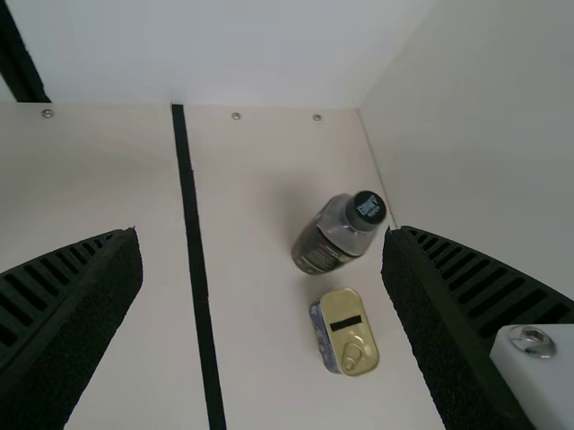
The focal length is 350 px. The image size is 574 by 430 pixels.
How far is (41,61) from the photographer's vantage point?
41.5 centimetres

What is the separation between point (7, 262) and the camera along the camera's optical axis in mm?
386

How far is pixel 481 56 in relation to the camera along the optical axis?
40.6 cm

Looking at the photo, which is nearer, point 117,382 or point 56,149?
point 117,382

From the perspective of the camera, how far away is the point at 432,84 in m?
0.48

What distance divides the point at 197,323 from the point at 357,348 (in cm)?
19.3

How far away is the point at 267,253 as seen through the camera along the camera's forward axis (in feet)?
1.58

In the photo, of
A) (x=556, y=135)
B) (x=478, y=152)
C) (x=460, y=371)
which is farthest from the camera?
(x=478, y=152)

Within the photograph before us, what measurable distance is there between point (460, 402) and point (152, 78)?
1.682 feet

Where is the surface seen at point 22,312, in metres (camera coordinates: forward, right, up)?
(0.074, -0.056, -0.021)

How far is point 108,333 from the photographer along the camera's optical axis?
0.304 feet

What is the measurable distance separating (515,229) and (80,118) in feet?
1.84

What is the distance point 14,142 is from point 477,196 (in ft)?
1.90

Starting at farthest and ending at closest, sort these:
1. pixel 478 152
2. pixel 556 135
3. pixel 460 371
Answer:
pixel 478 152
pixel 556 135
pixel 460 371

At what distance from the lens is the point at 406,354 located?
48.3cm

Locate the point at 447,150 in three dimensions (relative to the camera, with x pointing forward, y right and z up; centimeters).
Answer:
(46.2, 21.0, 8.4)

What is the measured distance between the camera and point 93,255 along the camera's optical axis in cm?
9.5

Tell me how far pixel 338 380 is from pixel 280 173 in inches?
11.72

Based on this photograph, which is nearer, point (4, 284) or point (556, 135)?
point (4, 284)

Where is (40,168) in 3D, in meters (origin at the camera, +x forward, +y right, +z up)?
(0.436, -0.309, 0.057)

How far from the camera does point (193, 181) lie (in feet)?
1.61

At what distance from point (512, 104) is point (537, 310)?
15.16 inches

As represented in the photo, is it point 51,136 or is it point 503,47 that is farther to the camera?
point 51,136
